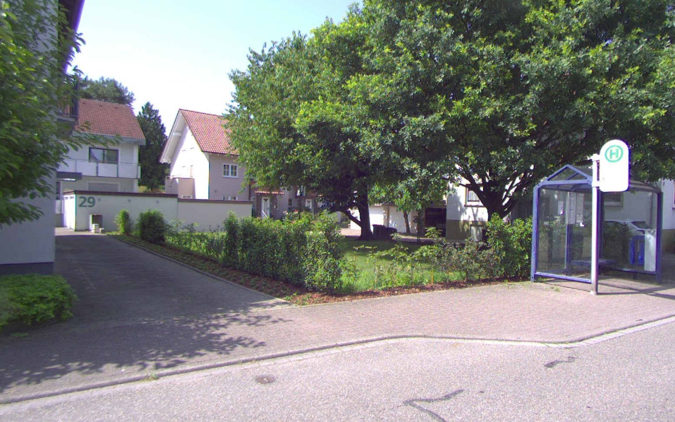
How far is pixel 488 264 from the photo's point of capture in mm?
9710

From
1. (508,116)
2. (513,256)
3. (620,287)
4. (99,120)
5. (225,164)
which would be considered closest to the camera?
(620,287)

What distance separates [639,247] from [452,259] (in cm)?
534

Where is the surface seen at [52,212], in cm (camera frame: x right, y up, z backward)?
(-497, -2, -756)

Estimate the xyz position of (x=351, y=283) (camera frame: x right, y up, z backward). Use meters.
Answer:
(0.27, -1.30, -7.90)

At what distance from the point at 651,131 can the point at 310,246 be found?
937 cm

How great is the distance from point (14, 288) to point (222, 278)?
4072mm

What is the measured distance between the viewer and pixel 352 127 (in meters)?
13.9

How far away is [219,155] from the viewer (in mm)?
38202

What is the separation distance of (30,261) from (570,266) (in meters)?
11.5

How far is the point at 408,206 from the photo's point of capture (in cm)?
3445

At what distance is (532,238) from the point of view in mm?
9604

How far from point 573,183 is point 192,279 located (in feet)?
29.9

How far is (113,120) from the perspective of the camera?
3552 cm

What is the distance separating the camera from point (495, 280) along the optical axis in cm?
901

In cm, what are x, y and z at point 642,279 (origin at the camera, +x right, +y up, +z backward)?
(734, -159, -1003)

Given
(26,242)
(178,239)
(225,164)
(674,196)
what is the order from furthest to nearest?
(225,164), (674,196), (178,239), (26,242)

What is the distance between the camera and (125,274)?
921cm

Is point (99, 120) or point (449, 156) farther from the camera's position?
point (99, 120)

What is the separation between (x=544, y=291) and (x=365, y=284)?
11.3ft

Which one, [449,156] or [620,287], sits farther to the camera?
[449,156]

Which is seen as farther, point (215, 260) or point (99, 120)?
point (99, 120)

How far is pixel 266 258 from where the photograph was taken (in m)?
9.26
